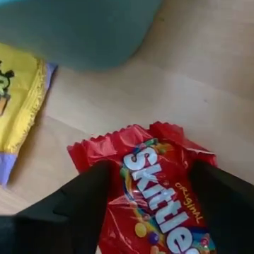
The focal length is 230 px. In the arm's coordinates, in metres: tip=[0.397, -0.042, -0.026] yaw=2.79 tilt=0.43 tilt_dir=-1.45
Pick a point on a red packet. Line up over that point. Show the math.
Red packet: pixel (155, 190)
Going straight down, the gripper lands at: (152, 166)
Error right in the picture ≈ 0.004 m
Error up in the picture ≈ -0.005 m
Picture right, in the arm's axes = (cos(yaw), sin(yaw)) = (cos(2.79), sin(2.79)) = (-0.939, 0.344)
Picture up, in the arm's axes = (-sin(yaw), cos(yaw)) = (-0.344, -0.939)
Move = error right · picture right + error up · picture up = 0.004 · (-0.939, 0.344) + (-0.005) · (-0.344, -0.939) = (-0.002, 0.006) m
New position = tip + move = (0.397, -0.042) + (-0.002, 0.006) = (0.395, -0.036) m
Distance to move = √((-0.002)² + 0.006²) = 0.006 m
Lined up to begin with (within 0.02 m)? 0.006 < 0.02, so yes
